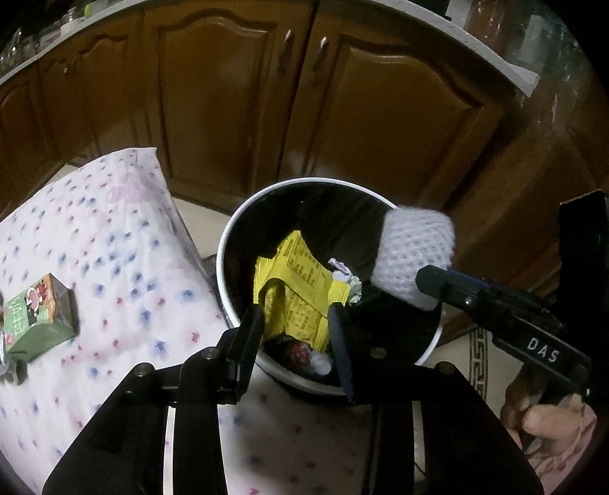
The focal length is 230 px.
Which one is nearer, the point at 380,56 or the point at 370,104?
the point at 380,56

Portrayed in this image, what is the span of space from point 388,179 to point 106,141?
1059mm

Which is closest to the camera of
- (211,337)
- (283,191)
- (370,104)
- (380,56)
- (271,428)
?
(271,428)

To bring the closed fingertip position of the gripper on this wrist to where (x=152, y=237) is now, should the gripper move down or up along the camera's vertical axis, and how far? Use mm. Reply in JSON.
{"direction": "up", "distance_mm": 46}

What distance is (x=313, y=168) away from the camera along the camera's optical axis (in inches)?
23.30

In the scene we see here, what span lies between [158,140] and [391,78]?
0.701 metres

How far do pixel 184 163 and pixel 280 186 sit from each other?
2.041ft

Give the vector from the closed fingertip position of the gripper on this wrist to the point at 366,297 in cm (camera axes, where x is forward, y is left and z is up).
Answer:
(16.1, -9.6, -2.6)

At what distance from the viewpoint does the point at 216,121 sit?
53.6cm

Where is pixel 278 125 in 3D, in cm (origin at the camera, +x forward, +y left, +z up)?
(51.2, 3.7, 30.0)

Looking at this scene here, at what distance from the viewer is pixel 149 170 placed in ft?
0.885

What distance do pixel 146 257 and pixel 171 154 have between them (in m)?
0.649

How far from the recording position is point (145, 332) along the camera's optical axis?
14.1 centimetres

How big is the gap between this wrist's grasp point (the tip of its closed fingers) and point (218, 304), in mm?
73

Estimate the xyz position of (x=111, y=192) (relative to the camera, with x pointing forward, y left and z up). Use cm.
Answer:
(20.6, 21.1, 6.7)

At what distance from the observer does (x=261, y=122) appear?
512mm

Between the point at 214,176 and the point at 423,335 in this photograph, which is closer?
the point at 423,335

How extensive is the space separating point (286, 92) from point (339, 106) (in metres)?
0.121

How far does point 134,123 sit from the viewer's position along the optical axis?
1.895ft

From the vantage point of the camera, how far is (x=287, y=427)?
0.124 meters

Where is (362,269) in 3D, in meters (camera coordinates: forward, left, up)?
(0.310, -0.095, -0.027)

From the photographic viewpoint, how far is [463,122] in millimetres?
359

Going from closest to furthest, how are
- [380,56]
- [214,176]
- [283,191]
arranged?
[283,191] → [380,56] → [214,176]

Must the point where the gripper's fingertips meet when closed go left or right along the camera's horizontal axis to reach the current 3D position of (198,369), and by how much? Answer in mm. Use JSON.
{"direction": "left", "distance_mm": 32}

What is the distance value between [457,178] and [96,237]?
2.281 ft

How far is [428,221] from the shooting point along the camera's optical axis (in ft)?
0.478

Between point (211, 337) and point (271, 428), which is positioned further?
point (211, 337)
